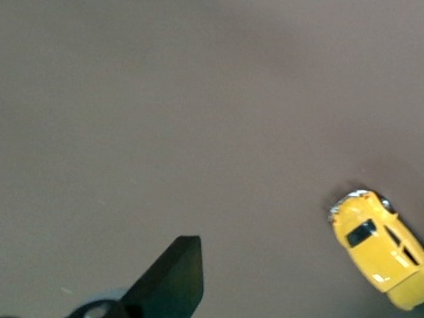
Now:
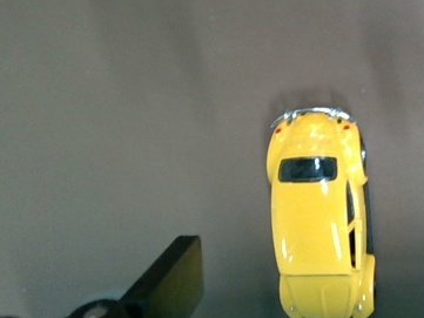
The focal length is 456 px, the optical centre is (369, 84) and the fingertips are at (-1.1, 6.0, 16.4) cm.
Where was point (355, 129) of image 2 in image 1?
[372, 194]
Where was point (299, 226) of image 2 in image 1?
[377, 263]
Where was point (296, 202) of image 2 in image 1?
[367, 251]
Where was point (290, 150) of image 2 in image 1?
[347, 227]
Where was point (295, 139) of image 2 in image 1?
[345, 220]
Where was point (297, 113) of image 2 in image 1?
[338, 205]
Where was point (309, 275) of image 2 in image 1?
[398, 283]
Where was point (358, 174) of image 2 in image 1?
[388, 216]
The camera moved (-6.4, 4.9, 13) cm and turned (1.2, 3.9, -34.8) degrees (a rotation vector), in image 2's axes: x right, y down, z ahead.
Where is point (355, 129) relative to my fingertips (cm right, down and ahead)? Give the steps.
Same point in image 1: (372, 194)
Lens distortion: small
Without the rotation = (372, 194) rotated by (-1.2, -3.9, 34.8) degrees = (276, 177)
Shift in x = 276 − 355 = -79 px
Pixels from centre = 276 − 369 = -93 px
Depth = (focal length × move right − pixels from centre × move ahead) ÷ shift = (456 × (-6.4) − (-93) × 13) ÷ (-79) = (-2918.4 − (-1209)) ÷ (-79) = -1709.4 ÷ (-79) = 21.6 cm
Right of the camera = (x − centre x) × depth ÷ focal length = (355 − 369) × 21.6 ÷ 456 = -0.7 cm
Down from the camera = (y − centre y) × depth ÷ focal length = (129 − 84) × 21.6 ÷ 456 = 2.1 cm
Offset = (right, down, depth) − fingertips = (-0.7, 2.1, 21.6) − (-1.1, 6.0, 16.4) = (0.4, -3.9, 5.2) cm
Between the fingers? no
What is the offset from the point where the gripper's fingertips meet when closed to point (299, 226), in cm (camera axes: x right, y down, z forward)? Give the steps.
Same point in image 1: (377, 263)
Lens distortion: small
Without the rotation = (377, 263) rotated by (-1.2, -3.9, 34.8) degrees = (239, 238)
Shift in x = 239 − 299 = -60 px
Pixels from centre = 239 − 369 = -130 px
Depth = (focal length × move right − pixels from centre × move ahead) ÷ shift = (456 × (-6.4) − (-130) × 13) ÷ (-60) = (-2918.4 − (-1690)) ÷ (-60) = -1228.4 ÷ (-60) = 20.5 cm
Right of the camera = (x − centre x) × depth ÷ focal length = (299 − 369) × 20.5 ÷ 456 = -3.1 cm
Down from the camera = (y − centre y) × depth ÷ focal length = (226 − 84) × 20.5 ÷ 456 = 6.4 cm
Offset = (right, down, depth) − fingertips = (-3.1, 6.4, 20.5) − (-1.1, 6.0, 16.4) = (-2.0, 0.4, 4.1) cm
Between the fingers? no
